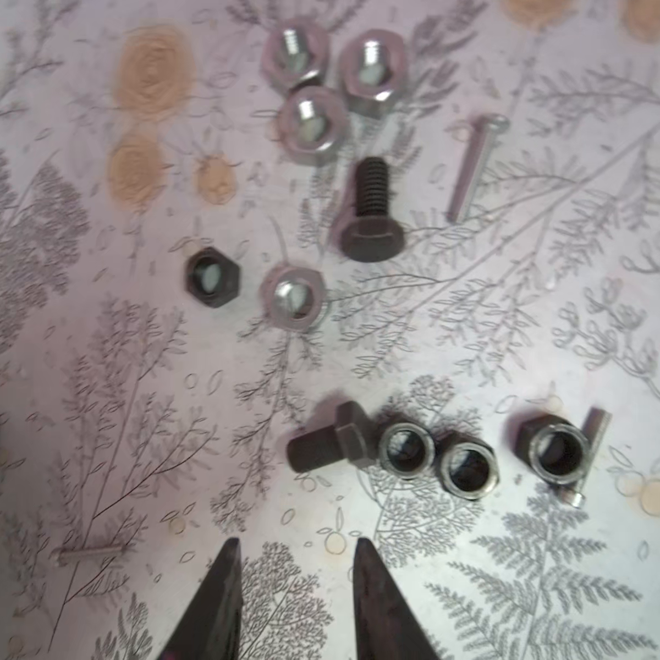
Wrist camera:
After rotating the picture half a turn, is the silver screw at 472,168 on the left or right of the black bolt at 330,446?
Left
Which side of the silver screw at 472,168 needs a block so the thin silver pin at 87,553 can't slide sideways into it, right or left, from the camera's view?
Left
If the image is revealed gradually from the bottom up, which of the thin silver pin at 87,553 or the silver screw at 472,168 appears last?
The silver screw
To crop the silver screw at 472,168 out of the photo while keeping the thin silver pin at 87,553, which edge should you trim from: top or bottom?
Top
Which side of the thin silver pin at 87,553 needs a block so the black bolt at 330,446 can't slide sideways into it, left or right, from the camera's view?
Right
